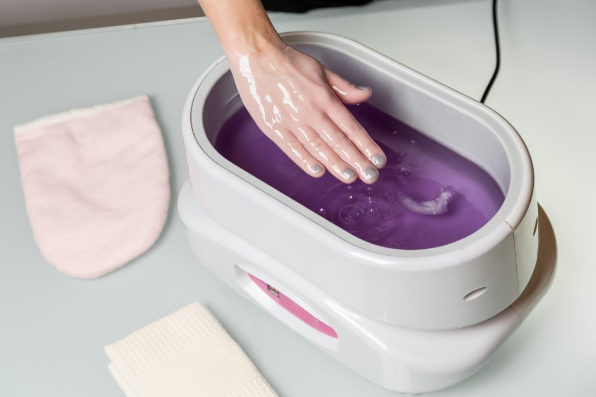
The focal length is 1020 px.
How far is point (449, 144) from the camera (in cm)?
93.2
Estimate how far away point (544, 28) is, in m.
1.212
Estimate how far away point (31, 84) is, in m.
1.218
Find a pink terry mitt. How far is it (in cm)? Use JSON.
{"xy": [95, 185], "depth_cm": 109.6}
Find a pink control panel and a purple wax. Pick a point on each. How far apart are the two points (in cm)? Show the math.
Pink control panel: at (293, 307), depth ≈ 94.0 cm
Purple wax: at (389, 203), depth ≈ 91.5 cm
Gap in the image plane ≈ 13.0 cm
Depth gap = 94.0 - 91.5 = 2.5 cm
Straight-line distance = √(gap in the image plane² + depth gap²) = √(13.0² + 2.5²) = 13.2 cm
